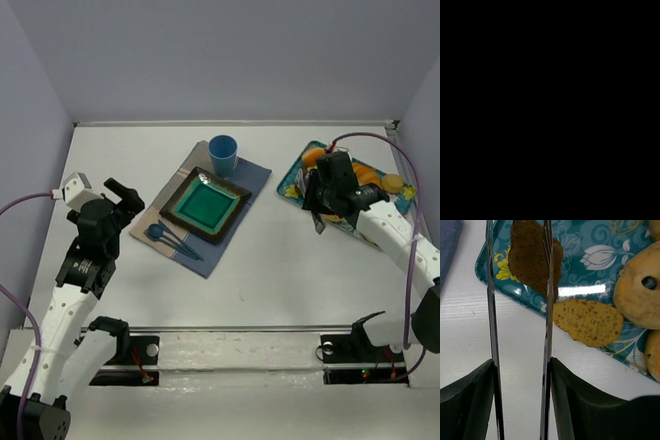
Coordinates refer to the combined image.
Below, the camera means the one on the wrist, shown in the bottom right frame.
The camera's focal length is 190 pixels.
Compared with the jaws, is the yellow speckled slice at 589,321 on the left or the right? Right.
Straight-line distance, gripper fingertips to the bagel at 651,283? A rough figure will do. 22 cm.
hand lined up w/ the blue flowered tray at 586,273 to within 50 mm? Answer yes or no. No.
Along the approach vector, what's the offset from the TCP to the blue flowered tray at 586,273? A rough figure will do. 16 cm.
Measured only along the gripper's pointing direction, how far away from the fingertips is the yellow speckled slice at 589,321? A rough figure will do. 10 cm.
